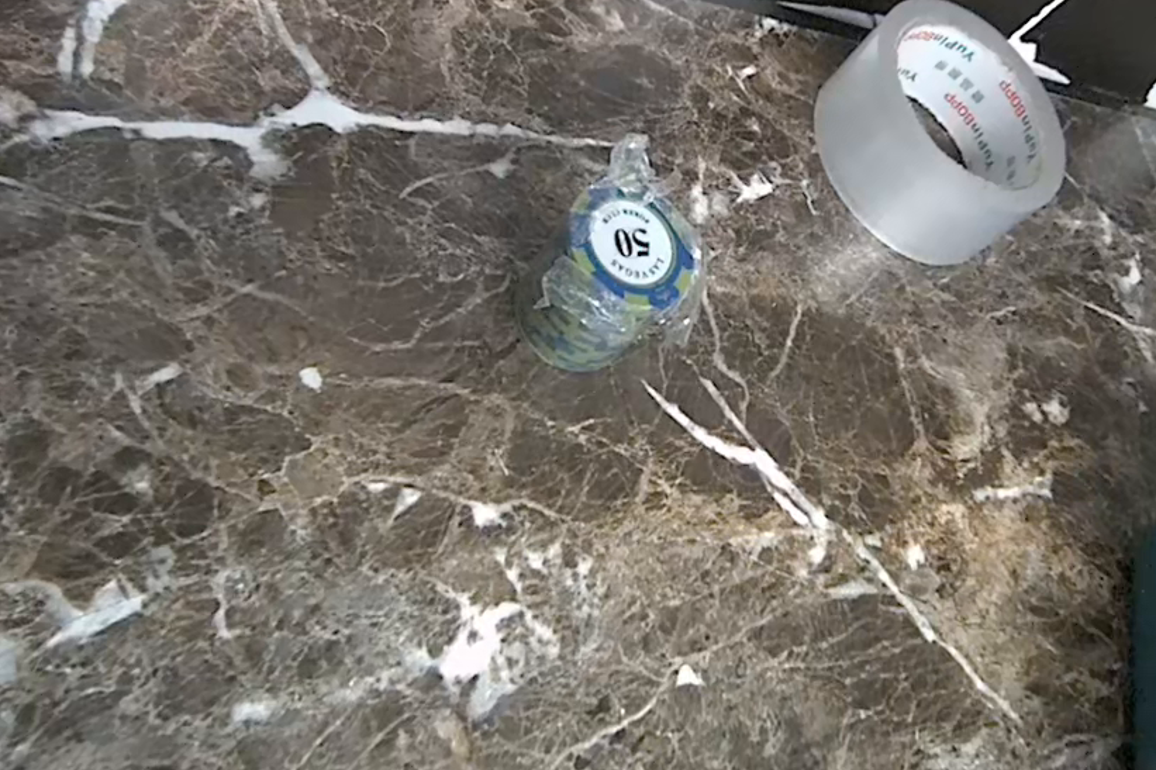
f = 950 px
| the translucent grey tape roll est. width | 0.09 metres |
